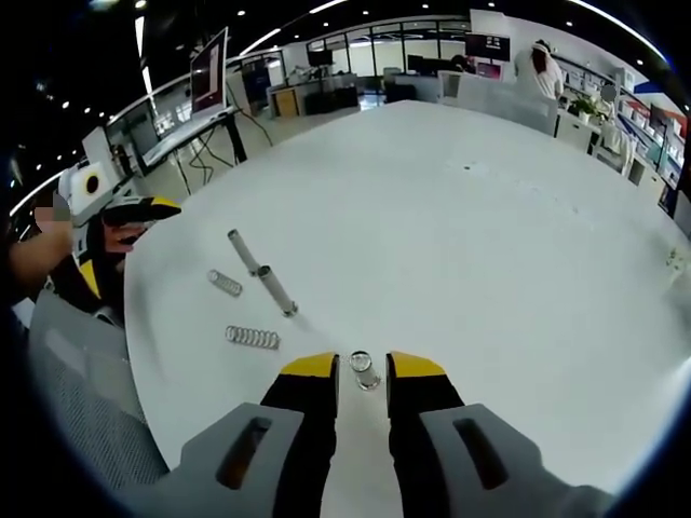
**Question:** What's the depth of the point at <477, 425> in this frame?
(a) 4.7 cm
(b) 9.7 cm
(c) 20.1 cm
**Answer:** a

**Question:** Depth estimate for the point at <247, 77>, please.
(a) 344.5 cm
(b) 157.2 cm
**Answer:** a

**Question:** Depth reading at the point at <343, 227>?
(a) 50.0 cm
(b) 27.1 cm
**Answer:** b

**Question:** Find which of the point at <183, 202> and the point at <303, 263> lies farther from the camera.
(a) the point at <183, 202>
(b) the point at <303, 263>
**Answer:** a

